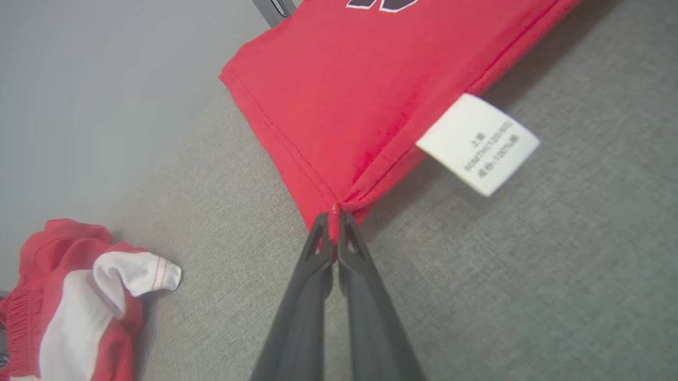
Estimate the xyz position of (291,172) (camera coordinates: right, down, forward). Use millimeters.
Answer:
(-29, -17, 161)

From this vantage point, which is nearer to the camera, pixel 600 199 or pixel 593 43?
pixel 600 199

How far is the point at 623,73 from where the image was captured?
0.109m

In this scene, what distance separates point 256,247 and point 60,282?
12.8cm

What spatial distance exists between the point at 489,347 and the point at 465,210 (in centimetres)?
5.6

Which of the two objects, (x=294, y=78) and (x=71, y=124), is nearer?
(x=294, y=78)

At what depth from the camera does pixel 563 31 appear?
5.03 inches

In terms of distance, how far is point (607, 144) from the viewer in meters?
0.103

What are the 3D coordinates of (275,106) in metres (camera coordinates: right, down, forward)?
(-0.050, -0.074, 0.202)

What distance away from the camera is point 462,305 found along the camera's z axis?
0.104 metres

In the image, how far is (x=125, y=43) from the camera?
437mm

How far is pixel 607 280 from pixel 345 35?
0.700ft

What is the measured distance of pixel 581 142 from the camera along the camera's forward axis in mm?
107

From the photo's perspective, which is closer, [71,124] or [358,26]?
[358,26]

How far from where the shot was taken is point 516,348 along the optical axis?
9.3 centimetres

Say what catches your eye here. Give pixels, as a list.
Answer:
- white care label [479, 143]

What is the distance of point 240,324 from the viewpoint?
5.63 inches

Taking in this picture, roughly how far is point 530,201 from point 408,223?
0.052m
